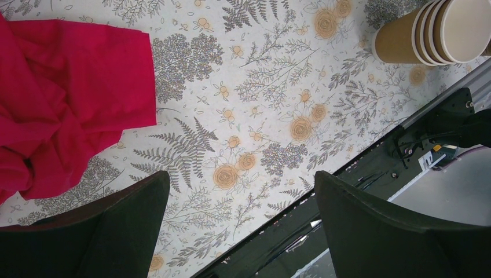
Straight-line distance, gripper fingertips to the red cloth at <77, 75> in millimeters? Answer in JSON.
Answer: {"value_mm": 265}
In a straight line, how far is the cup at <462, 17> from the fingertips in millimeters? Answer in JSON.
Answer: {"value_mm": 360}
